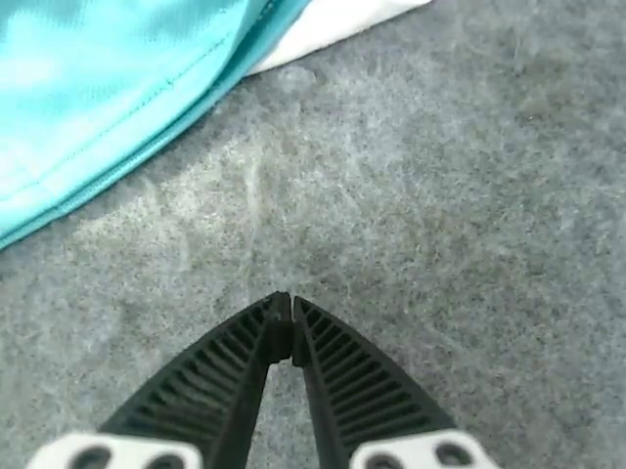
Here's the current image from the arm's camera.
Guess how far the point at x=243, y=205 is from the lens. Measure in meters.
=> I'd say 0.14 m.
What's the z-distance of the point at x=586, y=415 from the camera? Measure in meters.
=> That's 0.13 m.
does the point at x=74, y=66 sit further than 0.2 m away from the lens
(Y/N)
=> N
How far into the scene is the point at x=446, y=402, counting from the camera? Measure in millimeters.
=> It's about 133 mm away.
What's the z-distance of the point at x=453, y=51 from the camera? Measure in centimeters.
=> The depth is 14 cm.
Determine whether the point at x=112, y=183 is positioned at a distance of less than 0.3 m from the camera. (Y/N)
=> Y
